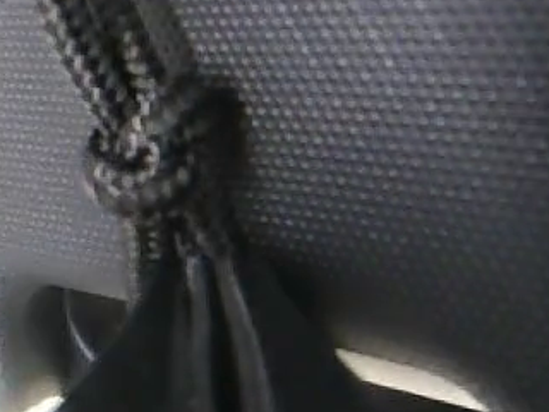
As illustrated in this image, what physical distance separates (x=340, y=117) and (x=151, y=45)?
28 mm

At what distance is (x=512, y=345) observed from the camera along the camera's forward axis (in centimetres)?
10.4

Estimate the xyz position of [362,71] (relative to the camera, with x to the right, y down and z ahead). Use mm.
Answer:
(10, -16, 100)

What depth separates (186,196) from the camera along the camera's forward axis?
0.366 ft

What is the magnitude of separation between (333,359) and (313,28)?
39 millimetres

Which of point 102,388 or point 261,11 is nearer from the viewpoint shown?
point 102,388

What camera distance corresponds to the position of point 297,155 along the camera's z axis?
0.356 ft

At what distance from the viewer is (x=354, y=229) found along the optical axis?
0.355ft

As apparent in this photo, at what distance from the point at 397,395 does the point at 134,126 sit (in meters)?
0.052

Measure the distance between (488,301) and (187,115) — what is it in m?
0.043

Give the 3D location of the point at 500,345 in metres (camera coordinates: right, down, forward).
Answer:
(0.026, 0.016, 0.104)

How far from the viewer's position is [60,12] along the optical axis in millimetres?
109

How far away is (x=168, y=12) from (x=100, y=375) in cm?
5.0

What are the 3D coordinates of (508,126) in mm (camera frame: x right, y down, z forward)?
(25, -9, 94)

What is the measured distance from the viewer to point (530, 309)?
0.330ft

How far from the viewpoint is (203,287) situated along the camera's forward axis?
0.343ft

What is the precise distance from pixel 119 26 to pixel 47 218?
3.9cm

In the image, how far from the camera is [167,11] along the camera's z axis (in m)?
0.111

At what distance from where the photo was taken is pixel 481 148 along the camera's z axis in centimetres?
9.6

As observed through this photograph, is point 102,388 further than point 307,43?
No
